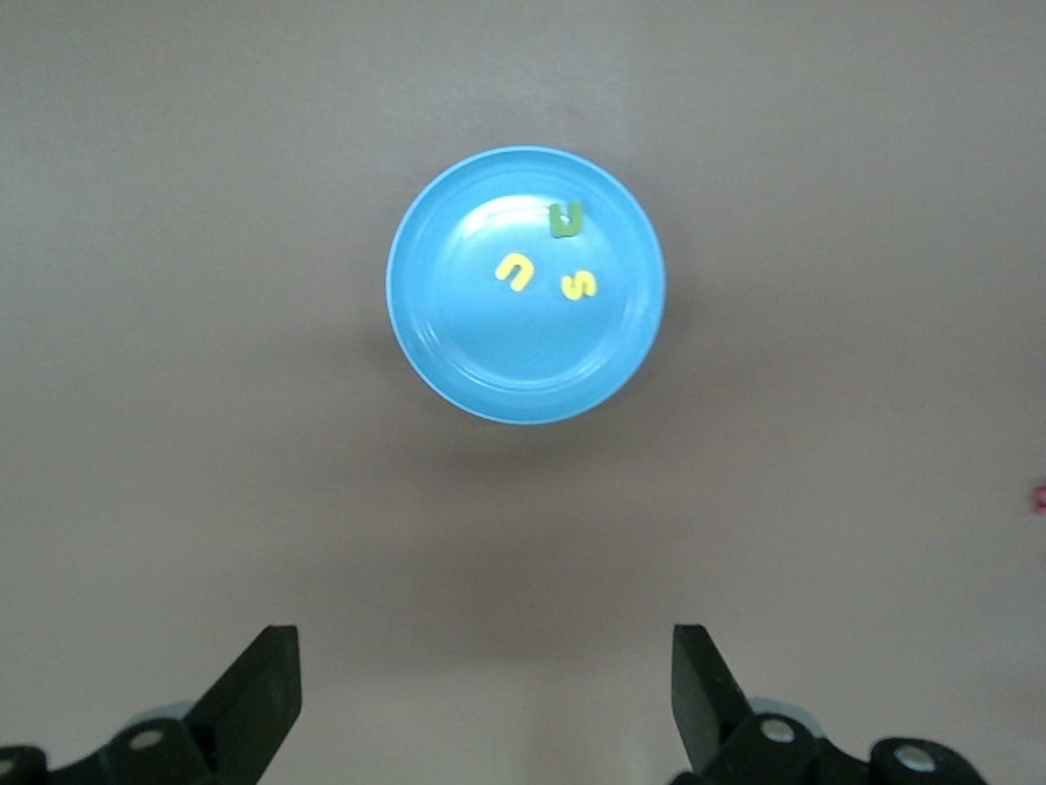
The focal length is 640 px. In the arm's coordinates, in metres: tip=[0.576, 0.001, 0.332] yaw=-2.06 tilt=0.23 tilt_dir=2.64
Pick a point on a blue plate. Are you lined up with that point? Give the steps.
Blue plate: pixel (525, 285)
Where the gripper would land: (514, 343)
Error right in the picture ≈ 0.009 m
Error up in the picture ≈ 0.043 m
Picture right, in the arm's axes = (cos(yaw), sin(yaw)) = (cos(-2.06), sin(-2.06)) = (-0.470, -0.883)
Picture up, in the arm's axes = (-sin(yaw), cos(yaw)) = (0.883, -0.470)
Move = error right · picture right + error up · picture up = 0.009 · (-0.470, -0.883) + 0.043 · (0.883, -0.470) = (0.034, -0.028) m
New position = tip + move = (0.576, 0.001) + (0.034, -0.028) = (0.610, -0.027) m
Distance to move = √(0.034² + (-0.028)²) = 0.044 m
Lined up (within 0.02 m)? 0.044 ≥ 0.02, so no
